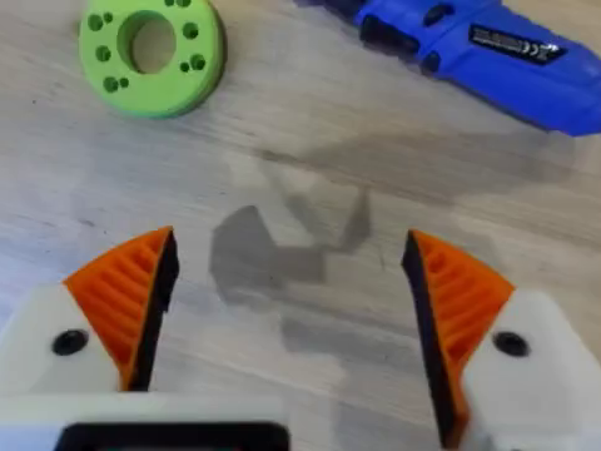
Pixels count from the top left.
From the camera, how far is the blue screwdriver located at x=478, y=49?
0.248m

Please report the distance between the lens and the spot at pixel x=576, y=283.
0.303m

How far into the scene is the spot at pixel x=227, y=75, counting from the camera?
0.301m

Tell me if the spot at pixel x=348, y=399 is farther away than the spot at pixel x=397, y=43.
Yep

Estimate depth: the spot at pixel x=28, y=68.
0.306m

